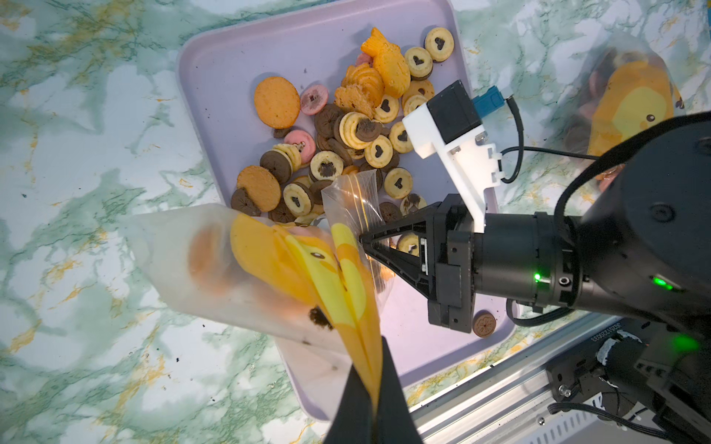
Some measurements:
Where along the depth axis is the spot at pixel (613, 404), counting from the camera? about 32.6 centimetres
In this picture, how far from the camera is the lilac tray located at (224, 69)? about 23.1 centimetres
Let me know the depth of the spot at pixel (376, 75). about 22.4 centimetres
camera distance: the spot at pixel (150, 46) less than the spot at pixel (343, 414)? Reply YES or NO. NO
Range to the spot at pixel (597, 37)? about 29.9 centimetres
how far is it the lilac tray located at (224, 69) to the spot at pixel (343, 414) about 27.1 centimetres
